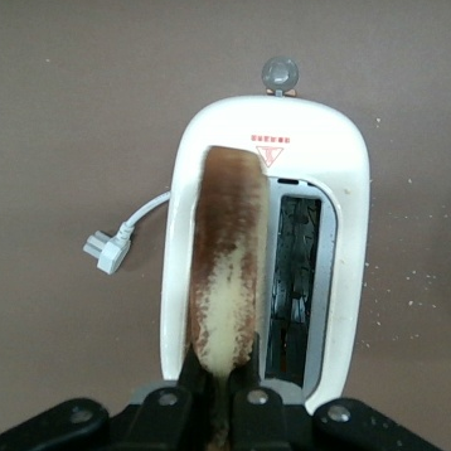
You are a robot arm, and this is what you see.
how wide would u say the slice is
Answer in centimeters.
Answer: 2.1 centimetres
Give me a length estimate for the slice. Answer in centimeters.
Answer: 6.7 centimetres
